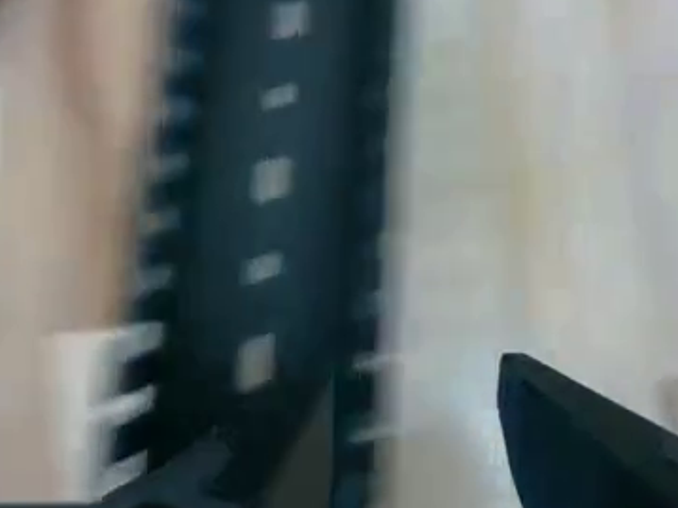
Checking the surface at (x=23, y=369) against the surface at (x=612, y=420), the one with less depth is the surface at (x=612, y=420).
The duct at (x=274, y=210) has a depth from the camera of 0.17 metres.
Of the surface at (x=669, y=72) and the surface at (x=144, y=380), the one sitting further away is the surface at (x=669, y=72).
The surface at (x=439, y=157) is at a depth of 0.18 metres.
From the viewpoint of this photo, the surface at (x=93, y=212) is 0.16 metres away.
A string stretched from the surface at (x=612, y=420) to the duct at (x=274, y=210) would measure 0.11 metres.
